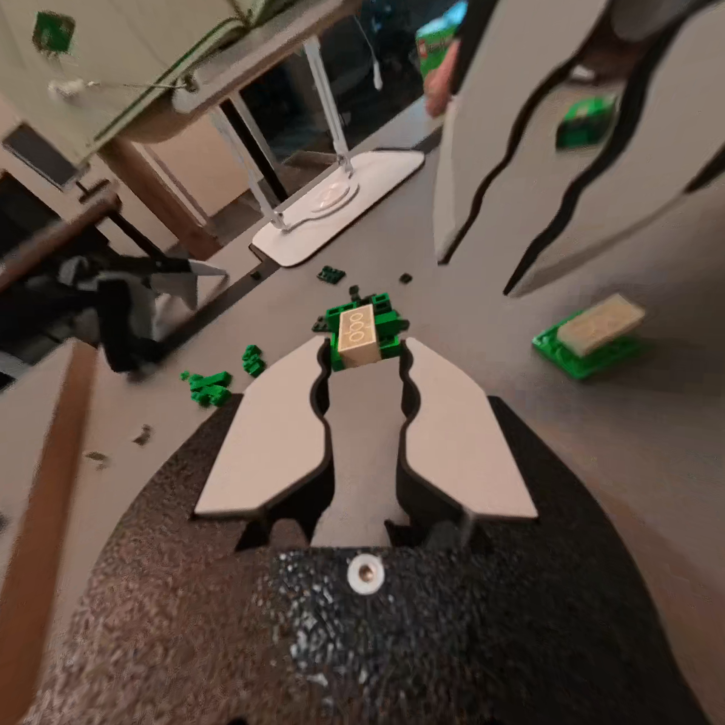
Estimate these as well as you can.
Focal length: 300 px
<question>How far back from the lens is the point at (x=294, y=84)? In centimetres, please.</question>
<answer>About 310.1 cm from the camera.</answer>
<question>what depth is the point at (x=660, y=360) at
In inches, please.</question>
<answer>Its depth is about 5.6 in.</answer>
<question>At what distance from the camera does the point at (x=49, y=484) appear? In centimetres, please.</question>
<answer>The depth is 26.5 cm.</answer>
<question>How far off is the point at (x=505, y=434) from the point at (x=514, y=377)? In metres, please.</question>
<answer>Roughly 0.099 m.</answer>
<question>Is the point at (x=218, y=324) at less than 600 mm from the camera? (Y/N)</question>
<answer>Y.</answer>
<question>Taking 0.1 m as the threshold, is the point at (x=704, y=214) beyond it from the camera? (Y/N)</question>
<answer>Y.</answer>
